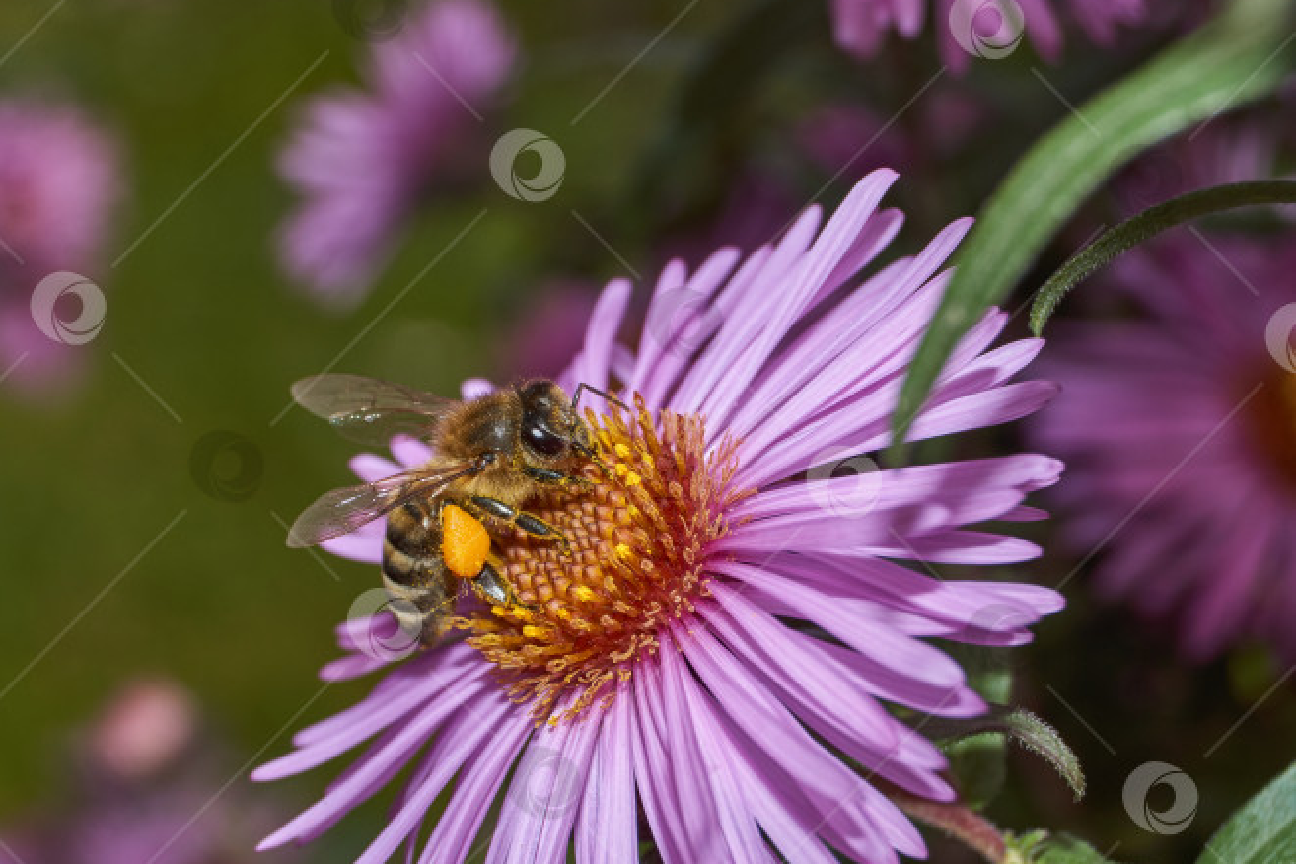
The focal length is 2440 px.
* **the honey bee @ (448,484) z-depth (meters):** 0.107
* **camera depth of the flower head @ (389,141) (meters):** 0.163
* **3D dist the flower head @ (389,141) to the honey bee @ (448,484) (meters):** 0.062
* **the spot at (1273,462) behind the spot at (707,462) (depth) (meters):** 0.023
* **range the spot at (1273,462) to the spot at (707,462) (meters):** 0.038
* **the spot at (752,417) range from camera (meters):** 0.099
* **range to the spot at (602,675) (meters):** 0.100
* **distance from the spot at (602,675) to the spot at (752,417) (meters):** 0.012
